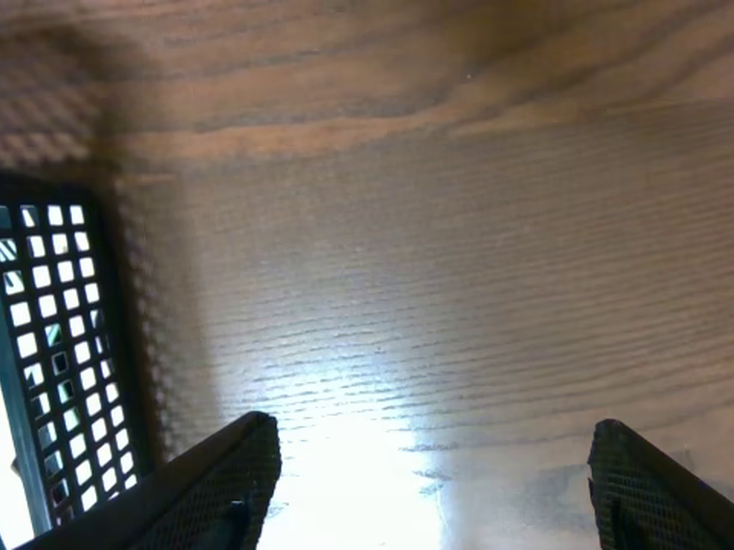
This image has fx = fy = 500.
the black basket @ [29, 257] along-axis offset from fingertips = 4.1 inches
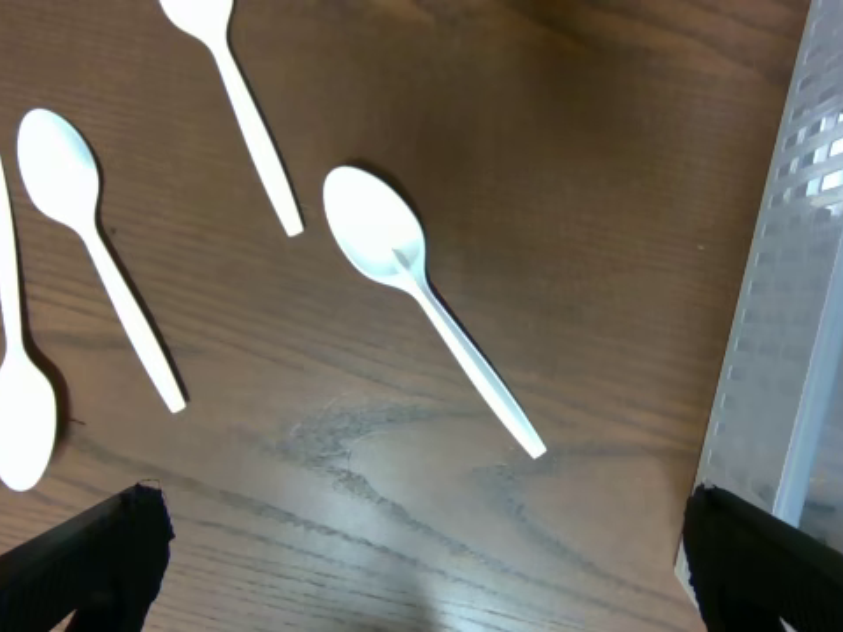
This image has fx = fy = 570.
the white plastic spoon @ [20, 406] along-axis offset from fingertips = 6.4 inches
